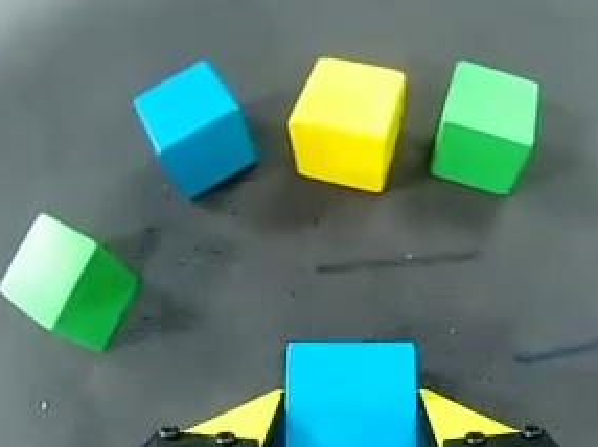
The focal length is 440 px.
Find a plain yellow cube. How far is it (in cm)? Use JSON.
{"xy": [346, 115], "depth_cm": 12.8}
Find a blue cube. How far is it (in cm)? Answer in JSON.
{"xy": [350, 391], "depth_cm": 9.2}
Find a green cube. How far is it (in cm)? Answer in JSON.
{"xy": [63, 280], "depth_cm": 10.4}
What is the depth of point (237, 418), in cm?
8.9
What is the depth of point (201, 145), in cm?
13.2
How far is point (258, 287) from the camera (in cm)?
13.6
